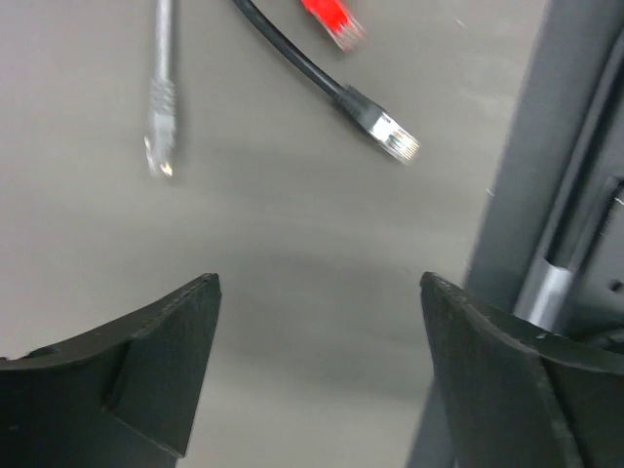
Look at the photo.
### In this image, is the red plug less than 50 millimetres from the tips of the fingers? (Y/N)
N

